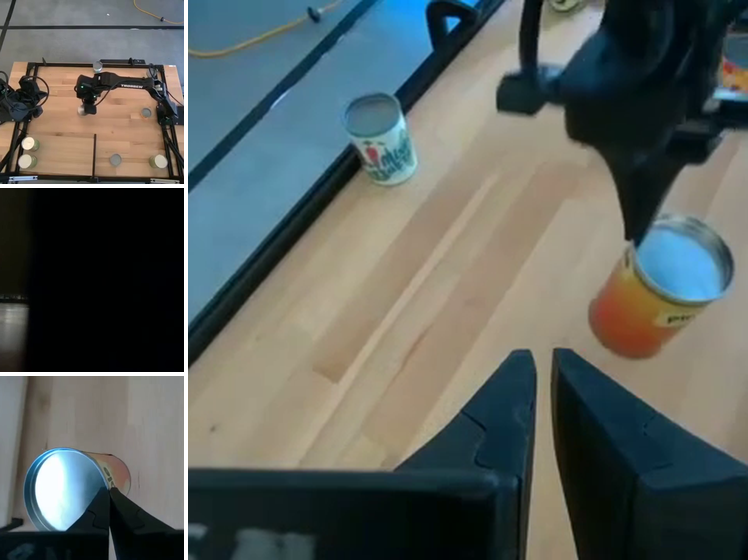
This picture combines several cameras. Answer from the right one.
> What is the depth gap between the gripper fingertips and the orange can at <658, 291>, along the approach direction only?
About 194 millimeters, forward only.
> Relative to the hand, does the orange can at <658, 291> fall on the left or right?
Confirmed: right.
